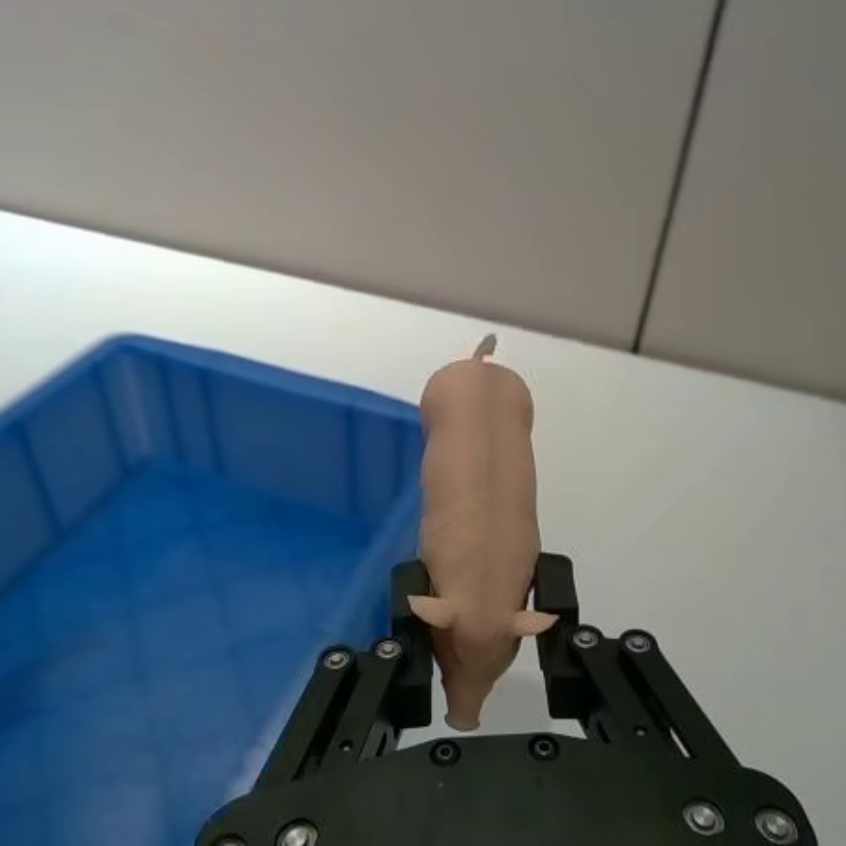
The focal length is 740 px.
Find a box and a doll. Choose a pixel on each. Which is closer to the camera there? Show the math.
Box: pixel (146, 568), depth ≈ 32.2 cm
Doll: pixel (479, 490), depth ≈ 16.6 cm
Comparison: 16.6 < 32.2
Closer to the camera: doll
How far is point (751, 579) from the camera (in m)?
0.350
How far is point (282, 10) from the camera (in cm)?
46.6
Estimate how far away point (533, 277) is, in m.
0.510
